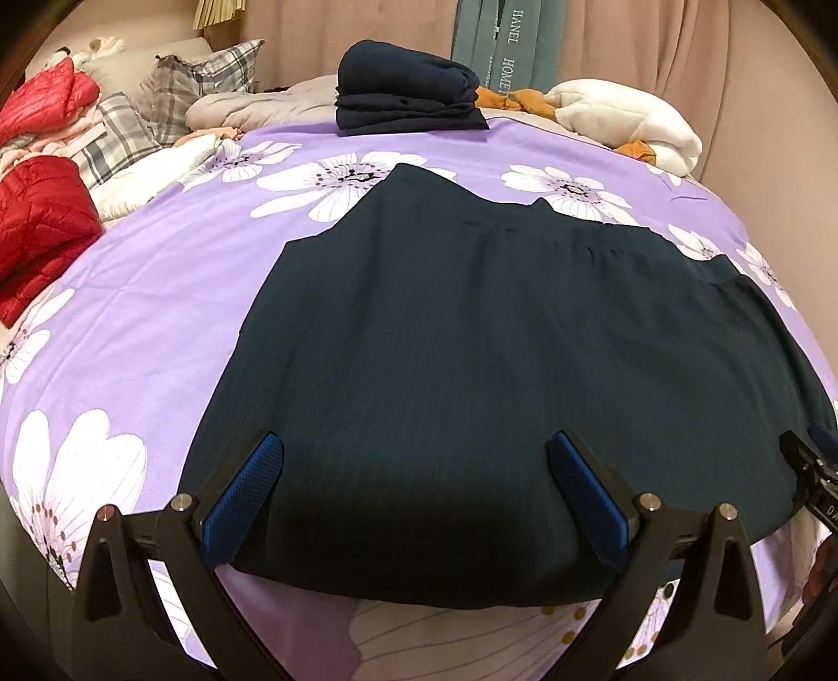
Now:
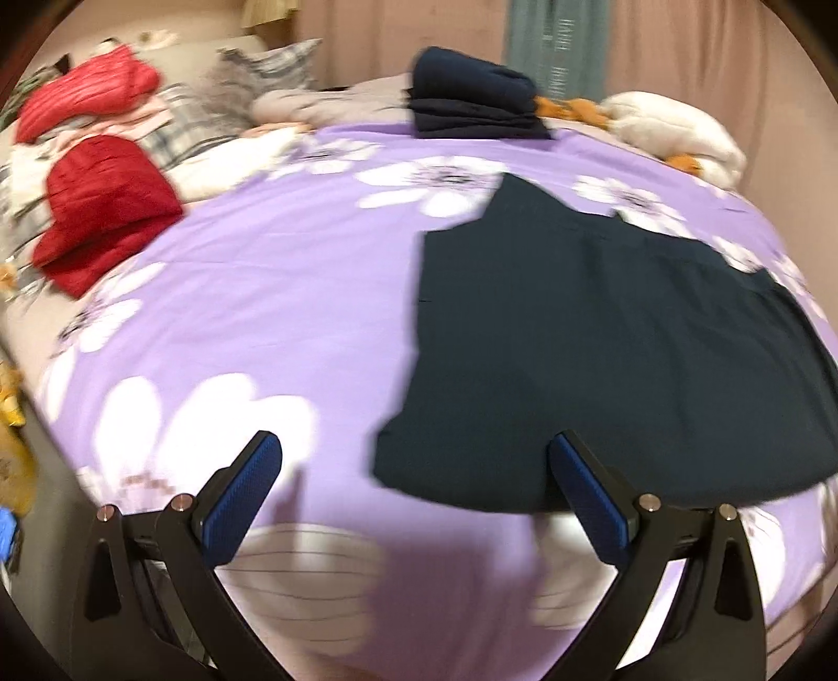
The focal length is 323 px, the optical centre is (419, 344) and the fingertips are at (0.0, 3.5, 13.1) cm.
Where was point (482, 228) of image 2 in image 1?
[352, 230]
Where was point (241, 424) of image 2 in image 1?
[97, 462]
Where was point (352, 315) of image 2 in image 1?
[199, 345]
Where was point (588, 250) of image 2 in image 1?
[494, 245]
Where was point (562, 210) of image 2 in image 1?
[468, 201]
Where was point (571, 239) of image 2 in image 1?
[472, 234]
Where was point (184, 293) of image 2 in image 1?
[82, 322]
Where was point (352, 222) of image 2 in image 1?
[237, 235]
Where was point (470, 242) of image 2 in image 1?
[332, 248]
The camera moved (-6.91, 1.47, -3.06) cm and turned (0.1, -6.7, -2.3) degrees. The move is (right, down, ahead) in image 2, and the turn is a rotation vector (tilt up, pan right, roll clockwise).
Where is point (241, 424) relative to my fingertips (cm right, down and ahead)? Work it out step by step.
Match in image 1: (97, 462)
Lens distortion: too large to triangulate
Estimated depth ≈ 14.7 cm
Right of the camera ≈ -9.3 cm
Down from the camera ≈ 4.2 cm
From the fingertips = (right, down, depth) - fingertips = (-9.3, 4.2, 14.7) - (0.0, 3.5, 13.1) = (-9.3, 0.7, 1.6) cm
Between the fingers? no
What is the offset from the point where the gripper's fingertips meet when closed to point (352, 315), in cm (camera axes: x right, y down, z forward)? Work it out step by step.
Match in image 1: (199, 345)
Lens distortion: too large to triangulate
Estimated depth ≈ 20.6 cm
Right of the camera = (x - centre x) * depth / focal length = (352 - 419) * 20.6 / 323 = -4.3 cm
Down from the camera = (y - centre y) * depth / focal length = (315 - 344) * 20.6 / 323 = -1.8 cm
From the fingertips = (right, down, depth) - fingertips = (-4.3, -1.8, 20.6) - (0.0, 3.5, 13.1) = (-4.3, -5.3, 7.5) cm
Between the fingers? no
